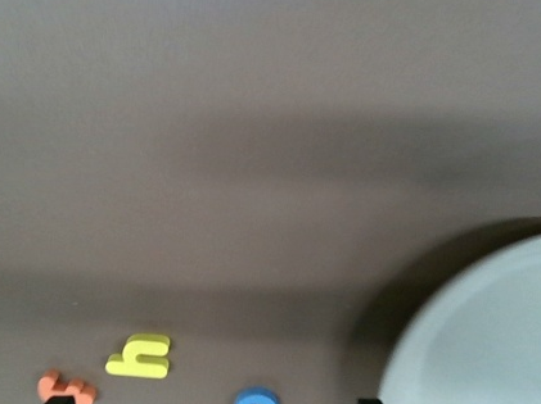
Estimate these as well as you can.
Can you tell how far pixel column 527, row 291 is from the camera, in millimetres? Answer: Roughly 264 millimetres from the viewpoint.
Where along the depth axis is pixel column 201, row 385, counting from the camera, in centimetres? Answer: Depth: 27.7 centimetres.
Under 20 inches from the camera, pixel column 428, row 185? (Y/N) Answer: Y
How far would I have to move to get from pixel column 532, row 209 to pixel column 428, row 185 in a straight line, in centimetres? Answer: Approximately 5.7 centimetres.
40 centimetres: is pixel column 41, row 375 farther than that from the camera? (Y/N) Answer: N
